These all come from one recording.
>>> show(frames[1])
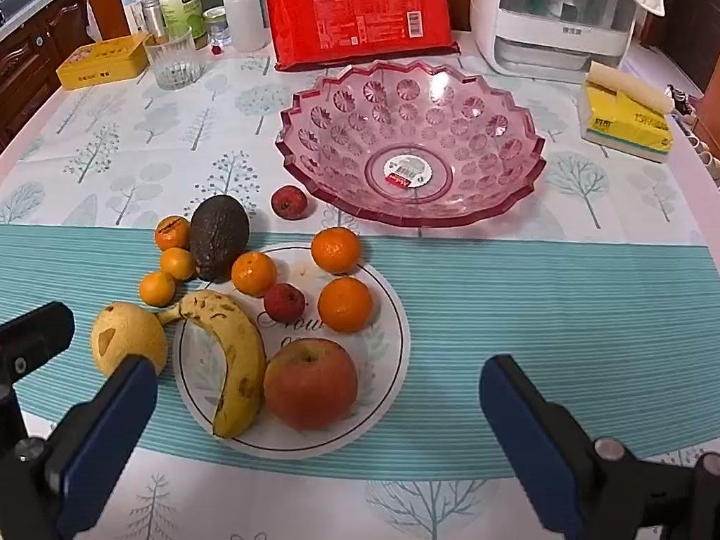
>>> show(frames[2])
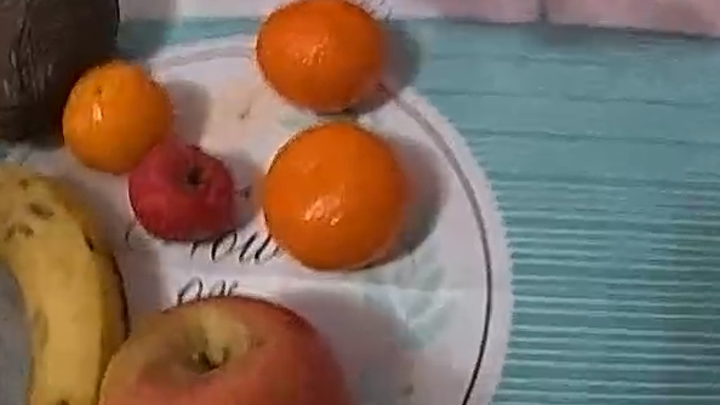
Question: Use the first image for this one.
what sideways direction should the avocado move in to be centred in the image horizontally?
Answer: right

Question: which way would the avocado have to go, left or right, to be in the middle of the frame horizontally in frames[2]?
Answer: right

